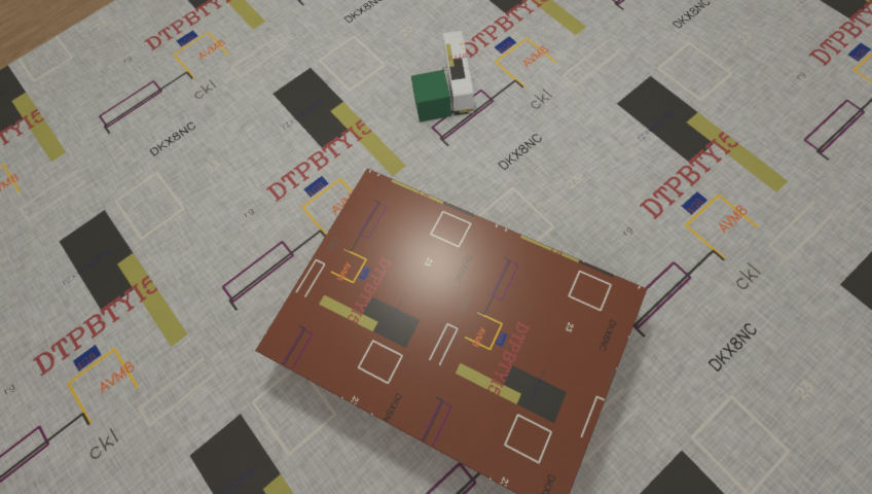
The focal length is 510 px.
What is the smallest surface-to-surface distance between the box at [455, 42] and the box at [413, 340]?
108 millimeters
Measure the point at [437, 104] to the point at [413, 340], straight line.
230 millimeters
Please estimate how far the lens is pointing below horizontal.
69 deg
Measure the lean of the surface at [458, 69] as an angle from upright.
90 deg
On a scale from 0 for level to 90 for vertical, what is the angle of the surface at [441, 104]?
90 deg
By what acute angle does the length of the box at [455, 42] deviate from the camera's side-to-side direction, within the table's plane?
83 deg
